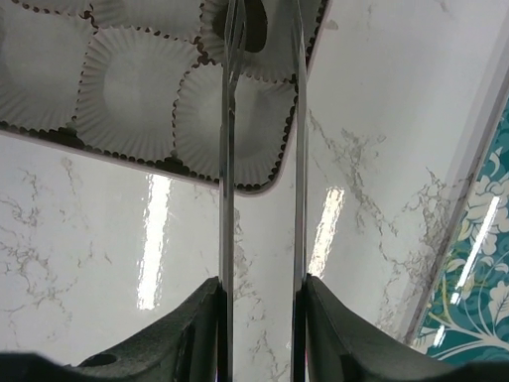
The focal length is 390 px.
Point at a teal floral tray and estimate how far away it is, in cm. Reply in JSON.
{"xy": [501, 303], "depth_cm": 33.1}
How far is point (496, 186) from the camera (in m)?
0.294
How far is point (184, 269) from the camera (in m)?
0.297
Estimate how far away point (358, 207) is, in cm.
29.4
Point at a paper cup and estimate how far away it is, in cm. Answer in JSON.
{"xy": [135, 68], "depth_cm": 23.8}
